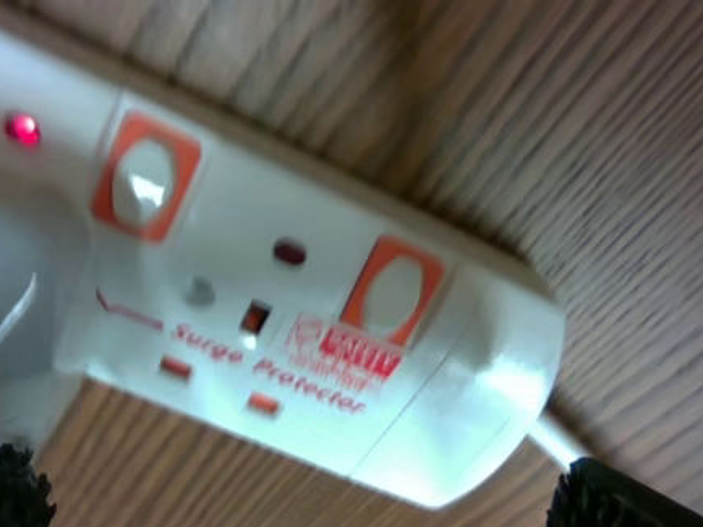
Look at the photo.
Measured only along the gripper's pointing direction, how far away from the fingertips is the red light at (21, 127)?
Answer:
2.6 centimetres
To get the tool pointing straight at the red light at (21, 127), which way do I go and by how much?
A) left: 5.2 centimetres and up: 5.9 centimetres
B) right: 5.2 centimetres and up: 5.9 centimetres
C) right: 5.2 centimetres and down: 5.9 centimetres
D) left: 5.2 centimetres and down: 5.9 centimetres
Answer:
A
